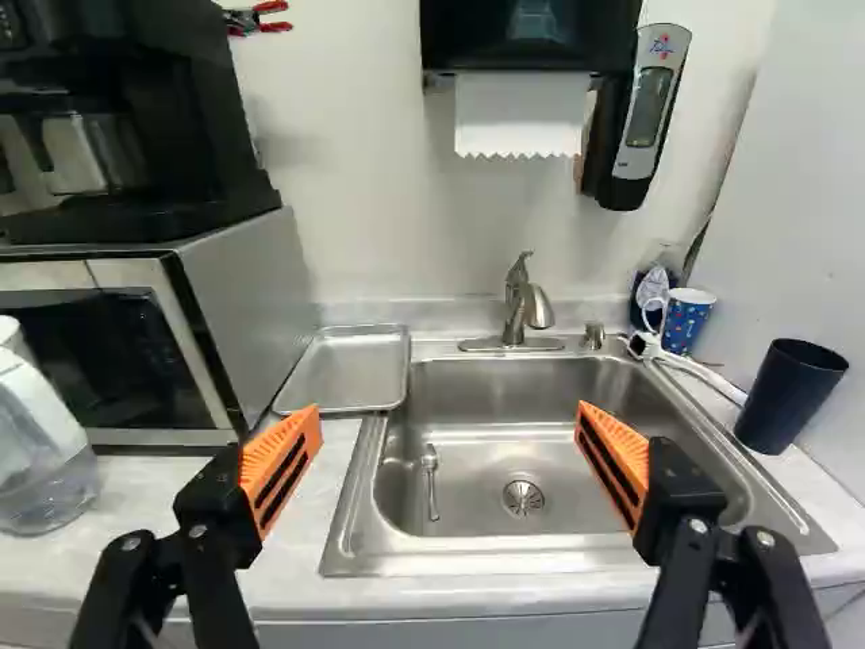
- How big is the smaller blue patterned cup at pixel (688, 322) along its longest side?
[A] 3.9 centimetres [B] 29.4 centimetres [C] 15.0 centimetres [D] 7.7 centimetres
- C
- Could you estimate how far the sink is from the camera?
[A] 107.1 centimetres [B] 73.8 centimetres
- B
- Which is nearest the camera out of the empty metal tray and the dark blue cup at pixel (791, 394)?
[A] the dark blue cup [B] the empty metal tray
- A
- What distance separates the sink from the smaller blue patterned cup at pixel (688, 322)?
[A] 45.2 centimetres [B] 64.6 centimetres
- A
